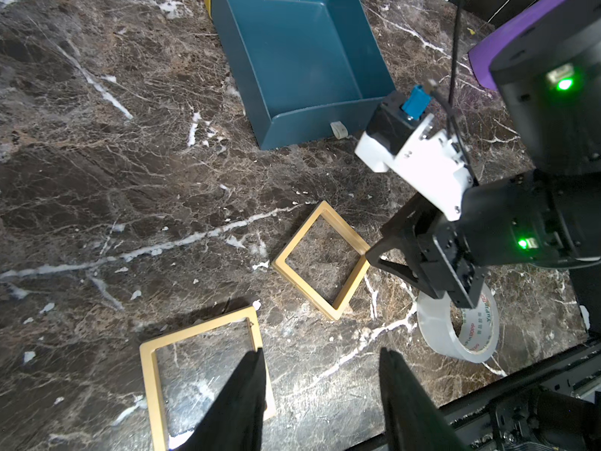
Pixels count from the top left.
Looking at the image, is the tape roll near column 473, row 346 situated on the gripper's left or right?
right
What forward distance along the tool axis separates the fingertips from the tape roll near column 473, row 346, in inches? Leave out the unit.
6.0
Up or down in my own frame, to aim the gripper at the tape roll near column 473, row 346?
down
